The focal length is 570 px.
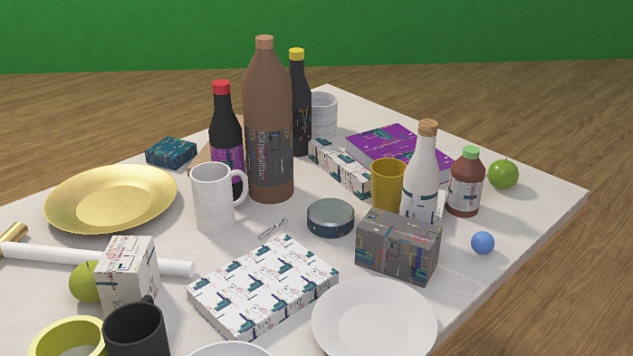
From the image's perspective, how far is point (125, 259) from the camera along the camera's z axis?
2.644ft

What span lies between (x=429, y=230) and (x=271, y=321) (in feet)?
0.92

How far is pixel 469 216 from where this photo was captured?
3.419 ft

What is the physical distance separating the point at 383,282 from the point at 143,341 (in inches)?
14.03

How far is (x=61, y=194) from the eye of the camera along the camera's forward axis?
1.08 meters

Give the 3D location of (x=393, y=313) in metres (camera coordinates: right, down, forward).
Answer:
(0.114, 0.201, 0.836)

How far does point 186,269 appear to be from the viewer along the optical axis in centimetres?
89.6

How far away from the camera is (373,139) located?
123.0 centimetres

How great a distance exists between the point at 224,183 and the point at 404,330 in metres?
0.38

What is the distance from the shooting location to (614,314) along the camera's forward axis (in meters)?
1.91

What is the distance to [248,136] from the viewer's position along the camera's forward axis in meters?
1.02

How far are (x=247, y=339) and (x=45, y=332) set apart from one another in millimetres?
257

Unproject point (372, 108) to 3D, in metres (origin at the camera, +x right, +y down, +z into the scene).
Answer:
(0.145, -0.180, 1.444)

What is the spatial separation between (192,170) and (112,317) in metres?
0.30

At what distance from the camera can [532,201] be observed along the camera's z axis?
1089mm

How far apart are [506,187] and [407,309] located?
15.71 inches

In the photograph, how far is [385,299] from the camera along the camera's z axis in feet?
2.81

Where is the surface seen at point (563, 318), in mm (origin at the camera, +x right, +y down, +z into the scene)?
(847, 481, 1899)
